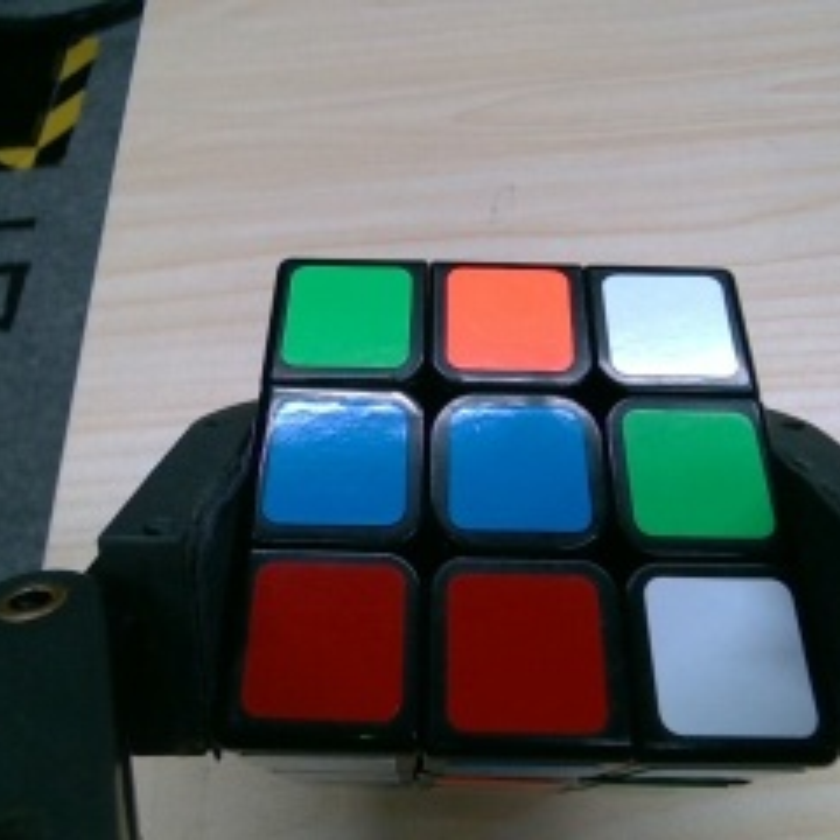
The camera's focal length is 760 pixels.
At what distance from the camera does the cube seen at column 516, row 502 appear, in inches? About 3.1in from the camera.
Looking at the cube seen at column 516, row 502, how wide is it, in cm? Looks like 1.6cm.
